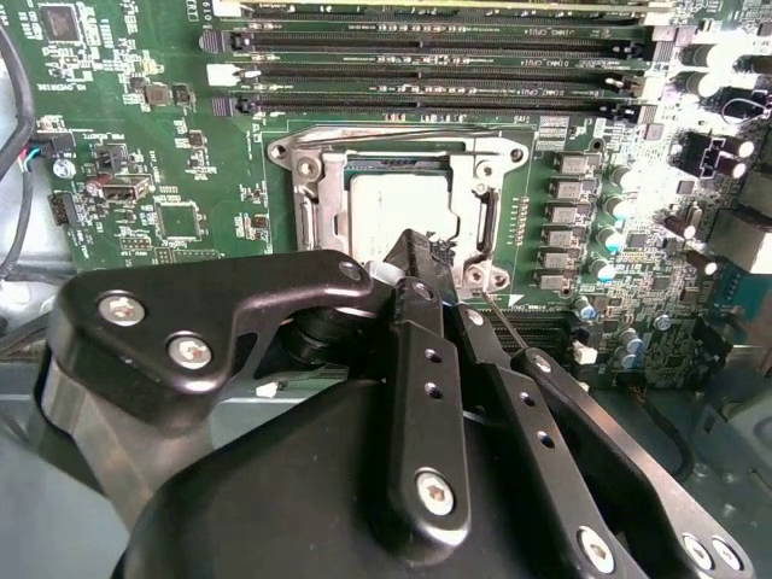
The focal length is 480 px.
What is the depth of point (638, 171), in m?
0.193
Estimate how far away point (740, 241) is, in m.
0.189
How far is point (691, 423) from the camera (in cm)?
22.0
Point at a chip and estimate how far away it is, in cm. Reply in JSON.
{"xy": [60, 18], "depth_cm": 16.6}
